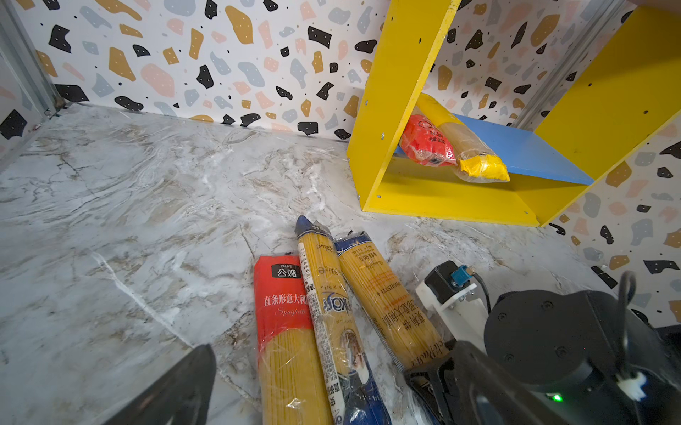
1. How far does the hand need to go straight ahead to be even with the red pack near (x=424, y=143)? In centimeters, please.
28.9 cm
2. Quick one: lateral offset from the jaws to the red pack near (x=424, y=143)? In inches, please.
Right by 5.1 in
